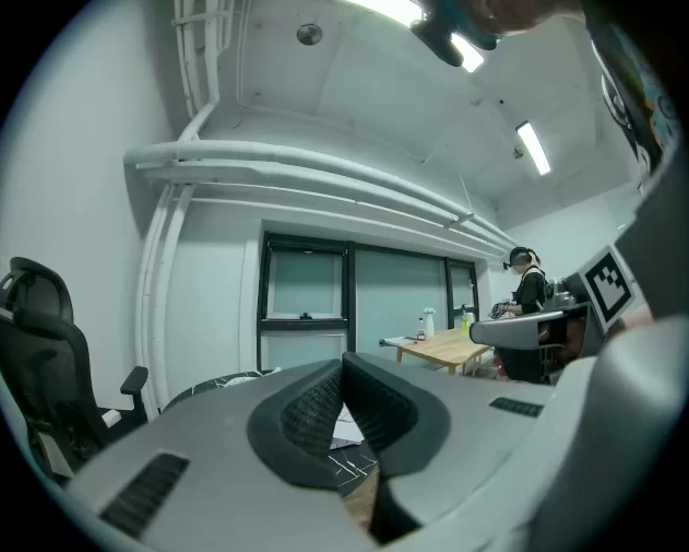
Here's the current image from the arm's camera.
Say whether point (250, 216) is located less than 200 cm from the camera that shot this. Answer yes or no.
Yes
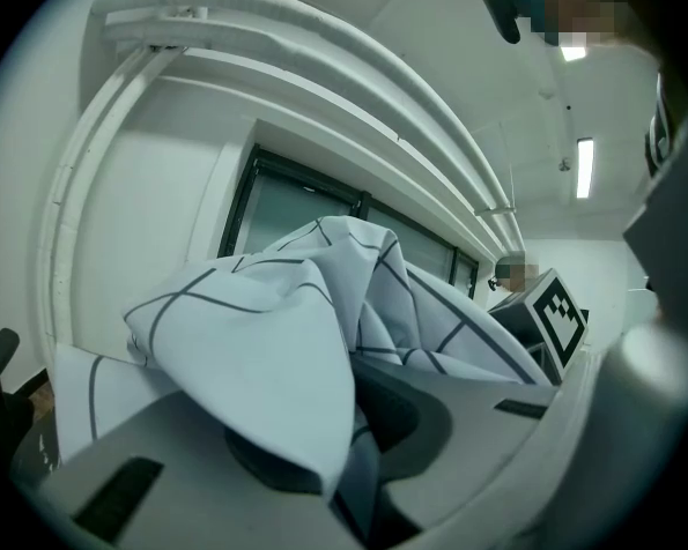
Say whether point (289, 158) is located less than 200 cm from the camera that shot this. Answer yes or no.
Yes
